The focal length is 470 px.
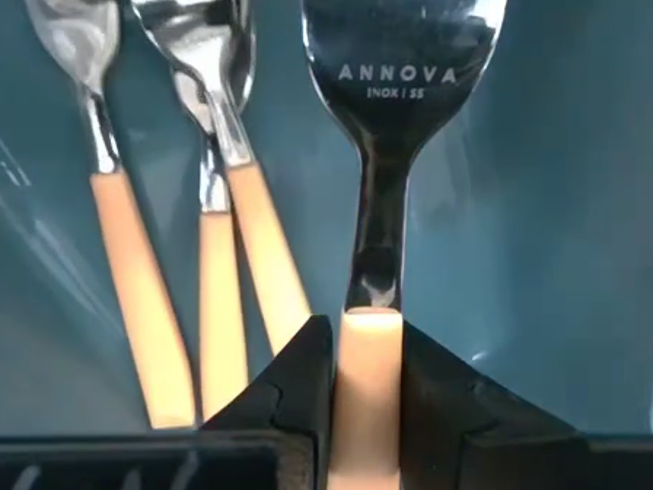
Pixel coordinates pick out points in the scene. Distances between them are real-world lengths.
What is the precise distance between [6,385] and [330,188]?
0.141 meters

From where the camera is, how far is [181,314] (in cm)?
17.4

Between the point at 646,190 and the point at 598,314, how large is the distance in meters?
0.046

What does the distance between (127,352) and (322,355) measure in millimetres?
123

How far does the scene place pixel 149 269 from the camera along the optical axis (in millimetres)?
155

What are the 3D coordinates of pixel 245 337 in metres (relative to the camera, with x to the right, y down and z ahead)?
(-0.031, 0.036, 0.181)

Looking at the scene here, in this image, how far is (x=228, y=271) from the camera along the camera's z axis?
157 millimetres

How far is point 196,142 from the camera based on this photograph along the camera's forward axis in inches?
5.64

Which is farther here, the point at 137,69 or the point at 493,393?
the point at 137,69

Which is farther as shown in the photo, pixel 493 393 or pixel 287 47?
pixel 287 47

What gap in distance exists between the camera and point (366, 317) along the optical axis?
0.081m

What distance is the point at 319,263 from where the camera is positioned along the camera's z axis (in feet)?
0.569

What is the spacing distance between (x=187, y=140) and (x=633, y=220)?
4.77 inches

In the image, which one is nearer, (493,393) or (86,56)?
(493,393)

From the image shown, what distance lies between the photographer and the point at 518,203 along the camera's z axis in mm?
159

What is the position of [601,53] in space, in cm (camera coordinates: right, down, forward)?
(5.9, -4.1, 10.3)

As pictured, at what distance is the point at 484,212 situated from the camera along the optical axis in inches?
6.74

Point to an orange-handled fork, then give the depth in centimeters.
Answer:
(385, 75), 8.4 centimeters
